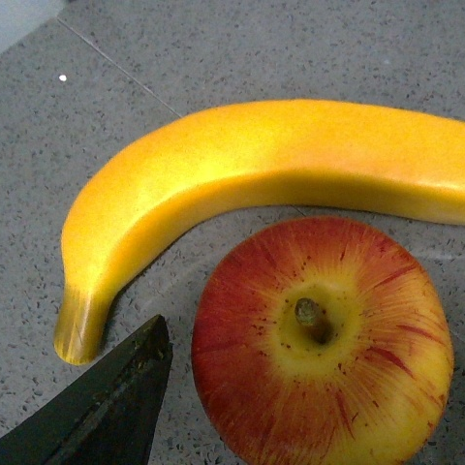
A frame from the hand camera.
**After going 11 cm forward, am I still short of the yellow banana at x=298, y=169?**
No.

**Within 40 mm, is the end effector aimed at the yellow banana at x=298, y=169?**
Yes.

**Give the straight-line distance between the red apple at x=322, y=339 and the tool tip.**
1.5 cm.

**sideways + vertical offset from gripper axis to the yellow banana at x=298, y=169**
0.5 cm to the left / 2.2 cm up.

